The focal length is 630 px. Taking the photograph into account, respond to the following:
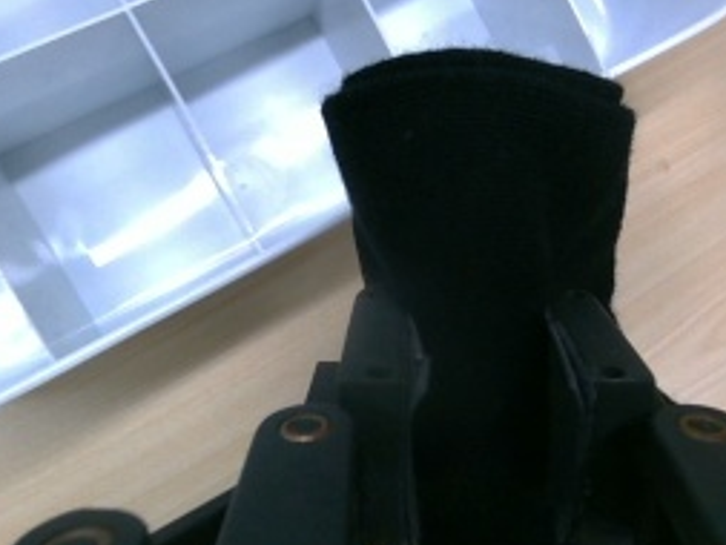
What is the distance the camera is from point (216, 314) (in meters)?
0.229

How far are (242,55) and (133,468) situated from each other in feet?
0.499

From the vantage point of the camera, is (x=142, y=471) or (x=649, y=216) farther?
(x=649, y=216)

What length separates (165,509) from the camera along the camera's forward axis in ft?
0.727

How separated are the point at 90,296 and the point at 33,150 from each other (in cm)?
5.3

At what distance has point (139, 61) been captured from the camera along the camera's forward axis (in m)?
0.204

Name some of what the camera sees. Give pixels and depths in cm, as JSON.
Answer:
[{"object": "fabric roll", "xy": [477, 219], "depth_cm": 8.4}]

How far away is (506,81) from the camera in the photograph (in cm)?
7.8

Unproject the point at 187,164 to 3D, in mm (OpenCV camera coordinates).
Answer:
(-61, -38, 227)

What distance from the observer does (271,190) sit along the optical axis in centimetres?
23.2

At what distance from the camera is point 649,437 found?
6.8 cm

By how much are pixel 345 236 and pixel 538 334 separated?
0.502ft

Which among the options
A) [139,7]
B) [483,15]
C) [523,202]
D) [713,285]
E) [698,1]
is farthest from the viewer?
[713,285]

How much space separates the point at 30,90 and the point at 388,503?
0.171 m

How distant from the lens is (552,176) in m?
0.084

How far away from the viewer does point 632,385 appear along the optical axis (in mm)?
71

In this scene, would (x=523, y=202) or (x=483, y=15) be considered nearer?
(x=523, y=202)

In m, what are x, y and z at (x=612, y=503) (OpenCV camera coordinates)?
(0.031, 0.029, 0.075)
